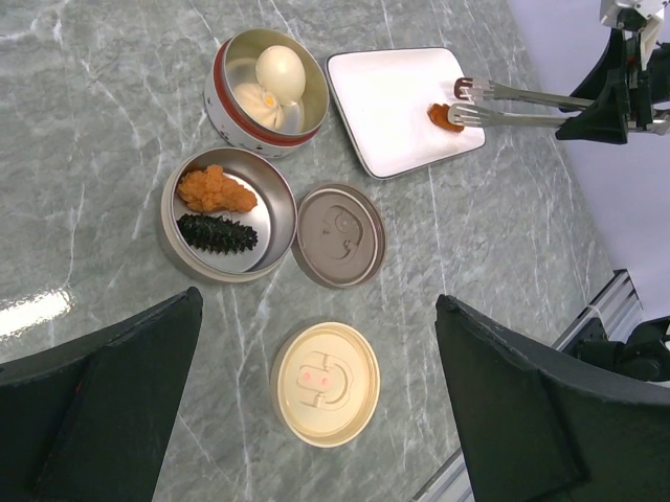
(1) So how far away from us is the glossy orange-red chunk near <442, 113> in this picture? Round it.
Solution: 56 cm, roughly.
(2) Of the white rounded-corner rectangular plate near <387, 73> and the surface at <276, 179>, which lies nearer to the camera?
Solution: It's the surface at <276, 179>.
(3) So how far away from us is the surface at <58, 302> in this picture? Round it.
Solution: Roughly 30 cm from the viewpoint.
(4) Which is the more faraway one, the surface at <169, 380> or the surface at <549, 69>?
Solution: The surface at <549, 69>, I'd say.
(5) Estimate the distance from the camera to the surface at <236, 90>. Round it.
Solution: Estimated at 38 cm.
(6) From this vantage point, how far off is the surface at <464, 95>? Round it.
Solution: I'd estimate 56 cm.
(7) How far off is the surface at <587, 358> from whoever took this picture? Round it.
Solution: It's about 64 cm away.
